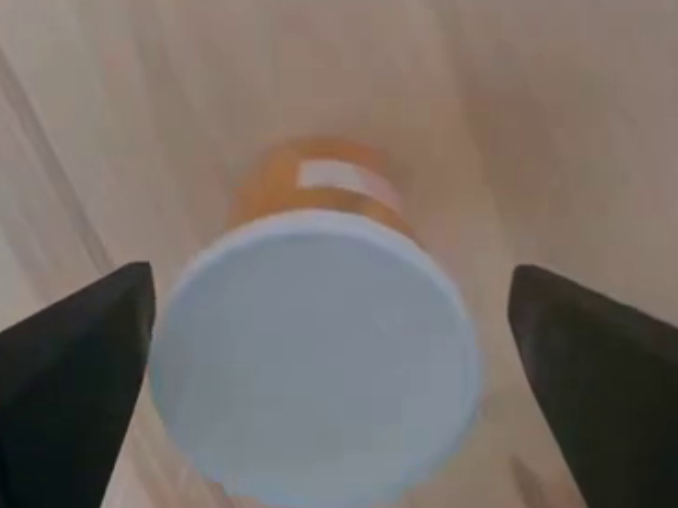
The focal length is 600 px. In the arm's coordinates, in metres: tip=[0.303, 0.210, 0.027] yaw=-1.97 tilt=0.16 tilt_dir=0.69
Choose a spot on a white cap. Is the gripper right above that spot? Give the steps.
White cap: pixel (285, 289)
Where the gripper would land: (339, 295)
Offset right in the image ≈ -0.005 m
Offset up in the image ≈ 0.020 m
Image right, in the arm's axes = (cos(yaw), sin(yaw)) = (cos(-1.97), sin(-1.97)) = (-0.389, -0.921)
Image up, in the arm's axes = (-sin(yaw), cos(yaw)) = (0.921, -0.389)
Move = offset right × image right + offset up × image up = -0.005 × (-0.389, -0.921) + 0.020 × (0.921, -0.389) = (0.020, -0.003) m
New position = tip + move = (0.303, 0.210) + (0.020, -0.003) = (0.323, 0.207) m
Length of the move = √(0.020² + (-0.003)²) = 0.02022 m
Lined up (within 0.02 m)? 0.02022 ≥ 0.02, so no
